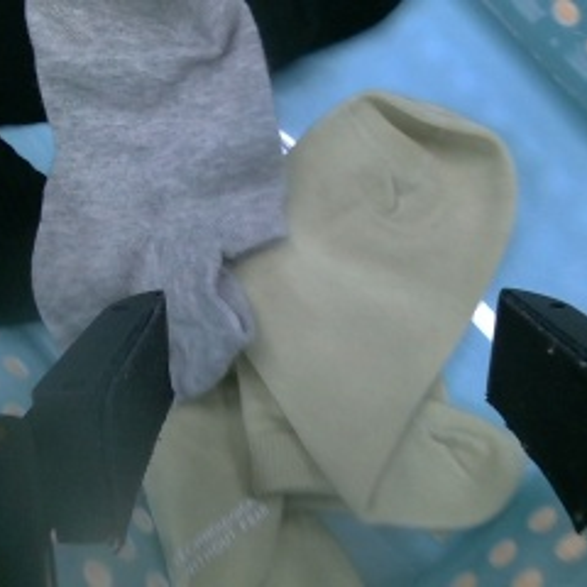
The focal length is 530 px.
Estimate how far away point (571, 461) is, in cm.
7.7
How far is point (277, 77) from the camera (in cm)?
18.0
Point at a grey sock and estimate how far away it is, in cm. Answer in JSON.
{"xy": [162, 201], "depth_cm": 16.4}
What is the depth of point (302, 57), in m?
0.179
